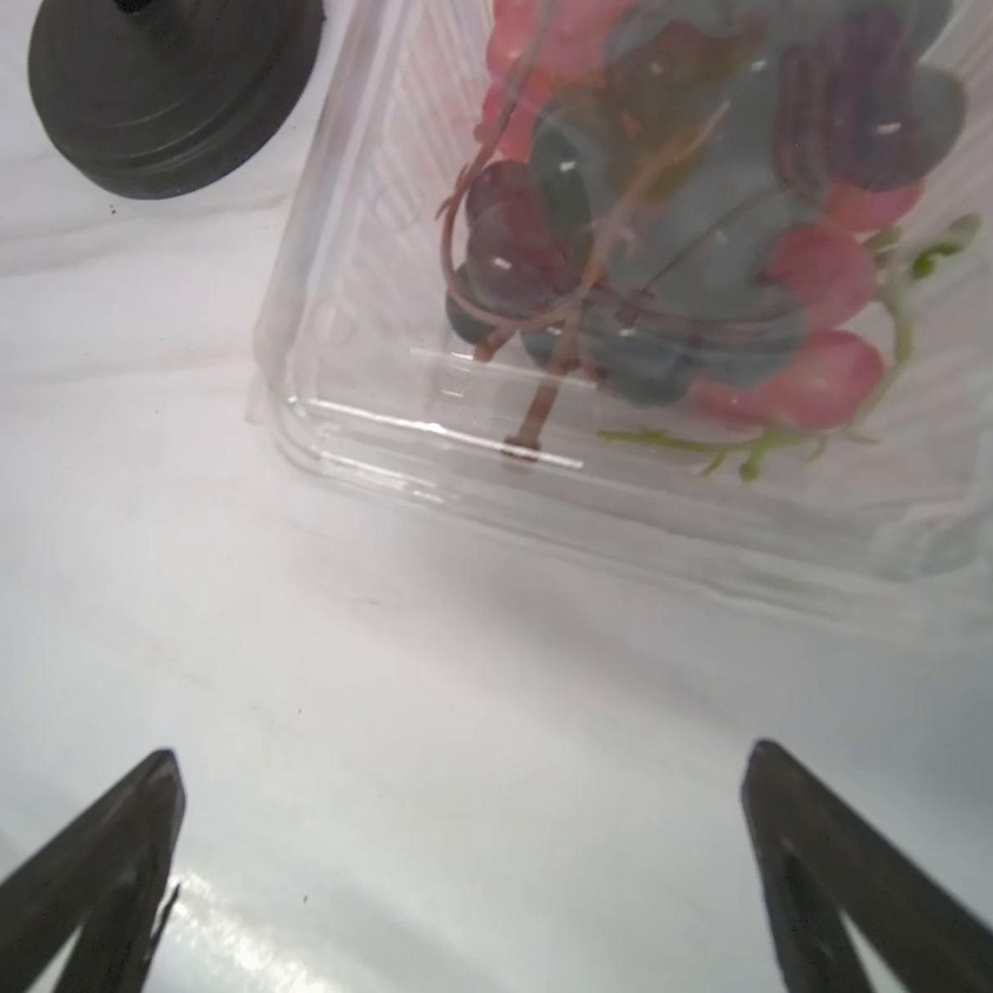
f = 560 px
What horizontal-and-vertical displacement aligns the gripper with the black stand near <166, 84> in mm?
99 millimetres to the left; 115 millimetres up
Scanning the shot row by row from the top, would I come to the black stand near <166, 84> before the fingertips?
yes
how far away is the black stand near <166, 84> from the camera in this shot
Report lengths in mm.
187 millimetres
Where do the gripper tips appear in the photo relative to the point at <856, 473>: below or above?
below
